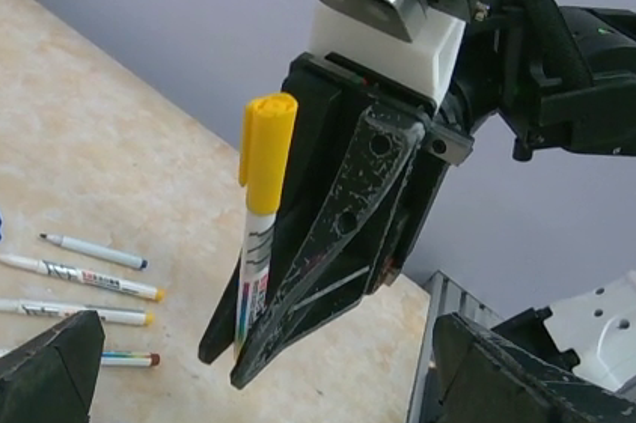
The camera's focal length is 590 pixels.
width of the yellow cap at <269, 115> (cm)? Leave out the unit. 1.4
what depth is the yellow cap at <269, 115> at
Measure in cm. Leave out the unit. 16.2
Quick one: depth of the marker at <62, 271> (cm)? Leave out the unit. 43.8
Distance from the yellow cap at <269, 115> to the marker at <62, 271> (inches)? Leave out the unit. 12.6
